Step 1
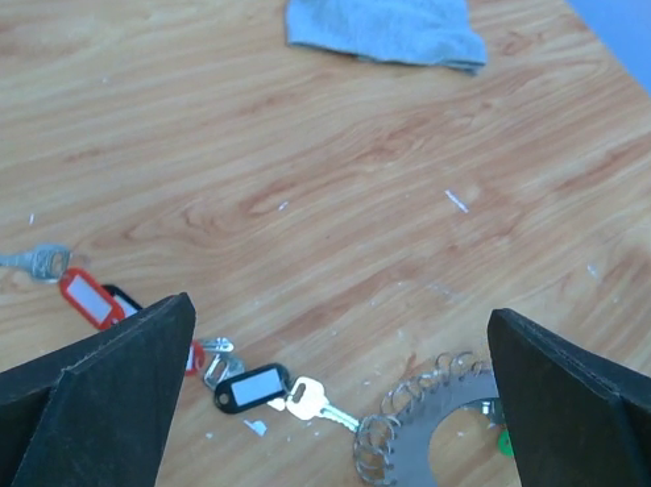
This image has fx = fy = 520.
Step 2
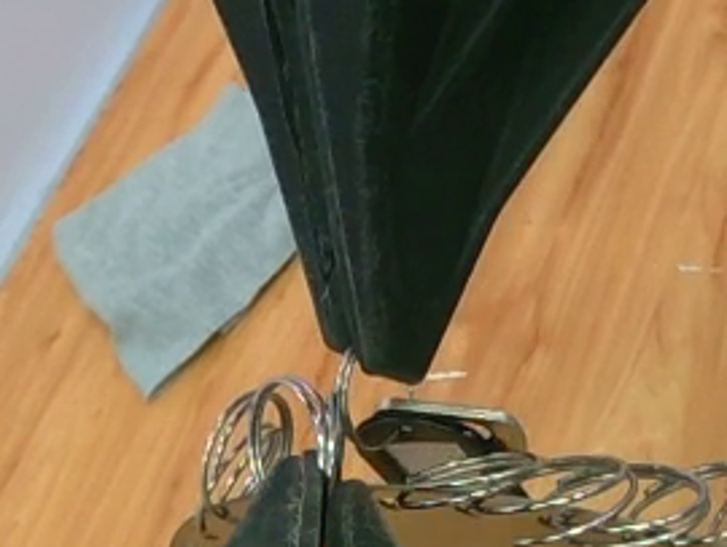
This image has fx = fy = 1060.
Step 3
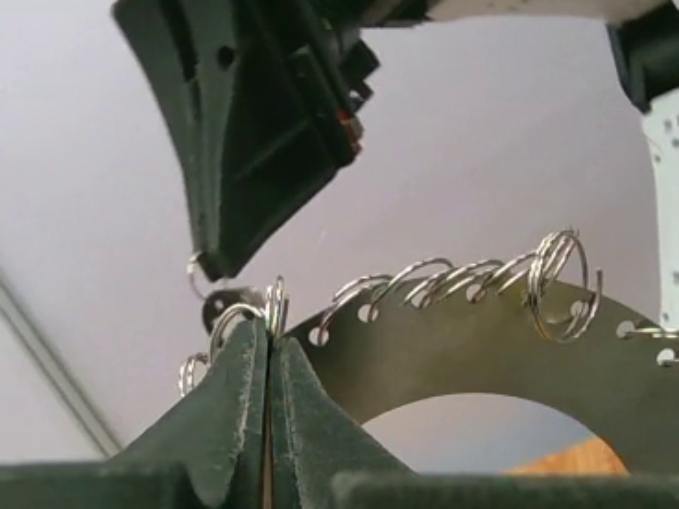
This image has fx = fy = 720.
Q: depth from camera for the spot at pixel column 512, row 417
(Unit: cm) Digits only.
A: 86
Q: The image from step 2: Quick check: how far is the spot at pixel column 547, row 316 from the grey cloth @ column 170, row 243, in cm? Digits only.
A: 27
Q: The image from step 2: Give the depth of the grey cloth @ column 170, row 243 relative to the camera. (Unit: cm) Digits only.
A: 72
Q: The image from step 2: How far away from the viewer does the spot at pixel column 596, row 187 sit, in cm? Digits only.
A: 63
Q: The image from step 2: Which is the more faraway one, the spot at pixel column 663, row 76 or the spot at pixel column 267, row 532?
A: spot at pixel column 663, row 76
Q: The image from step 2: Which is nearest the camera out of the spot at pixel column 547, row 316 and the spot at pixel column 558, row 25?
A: spot at pixel column 558, row 25
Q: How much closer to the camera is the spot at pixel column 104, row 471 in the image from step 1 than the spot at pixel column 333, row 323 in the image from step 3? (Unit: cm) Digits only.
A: 5
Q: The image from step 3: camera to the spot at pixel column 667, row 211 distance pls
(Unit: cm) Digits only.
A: 49
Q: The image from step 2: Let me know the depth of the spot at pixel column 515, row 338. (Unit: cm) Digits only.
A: 59
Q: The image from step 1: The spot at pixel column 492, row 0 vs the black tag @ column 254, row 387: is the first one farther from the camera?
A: Yes
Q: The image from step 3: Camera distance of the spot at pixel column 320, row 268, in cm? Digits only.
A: 87
